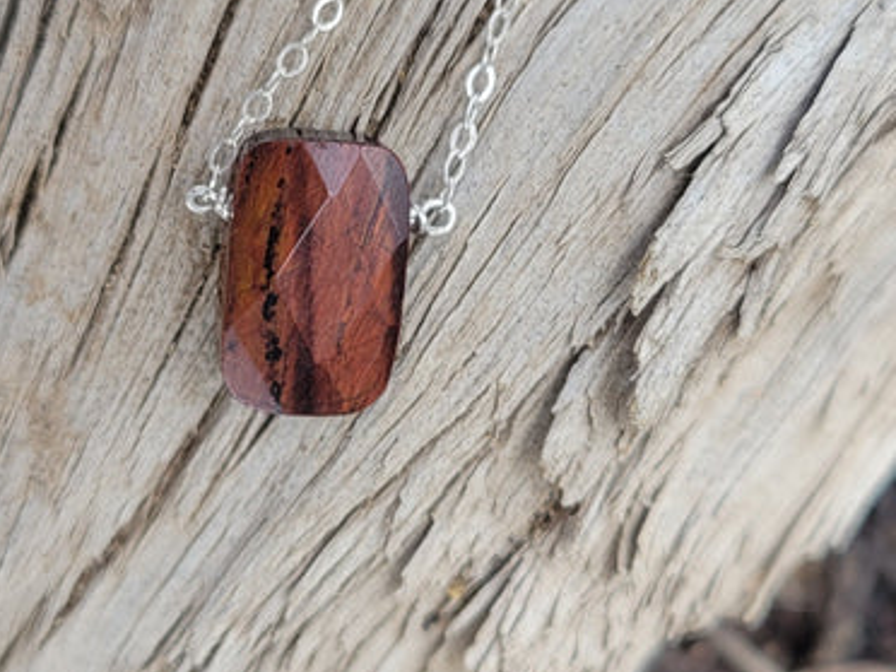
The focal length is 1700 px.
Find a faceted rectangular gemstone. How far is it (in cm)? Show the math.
Location: (314, 273)
Endpoints: (302, 413), (326, 138)
Apparent size = √((326 - 302)² + (413 - 138)²) = 276 px
Actual size ≈ 1.8 cm
Distance from the camera = focal length × actual size / apparent size = 1700 × 1.8 / 276 = 11.1 cm
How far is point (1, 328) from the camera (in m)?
0.114
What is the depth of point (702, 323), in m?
0.119
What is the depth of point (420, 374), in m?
0.121
